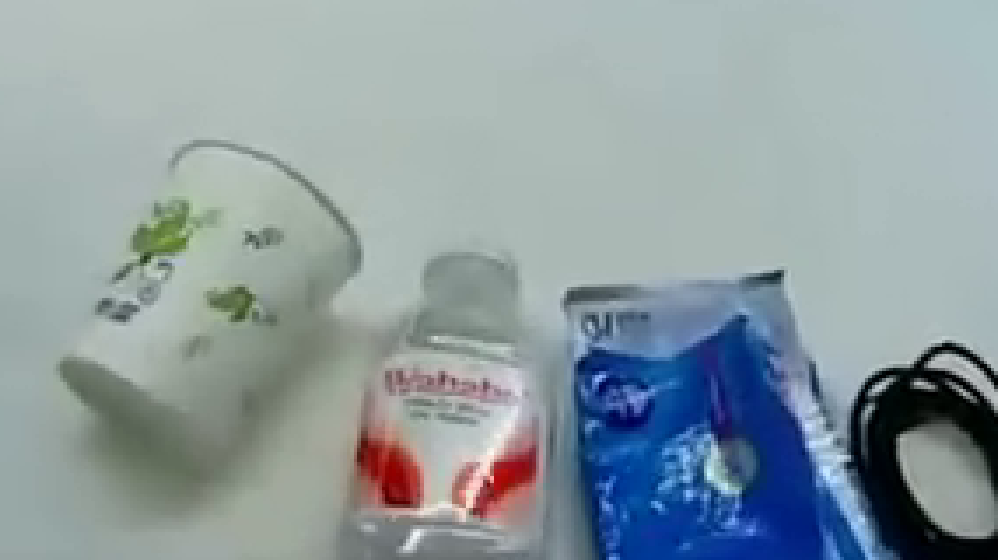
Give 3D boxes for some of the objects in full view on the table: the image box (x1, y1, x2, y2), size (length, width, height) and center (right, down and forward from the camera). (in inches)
white paper cup: [60, 140, 361, 466]; [3.1, 2.4, 2.4]; [-3.3, 0.6, 8.1] in

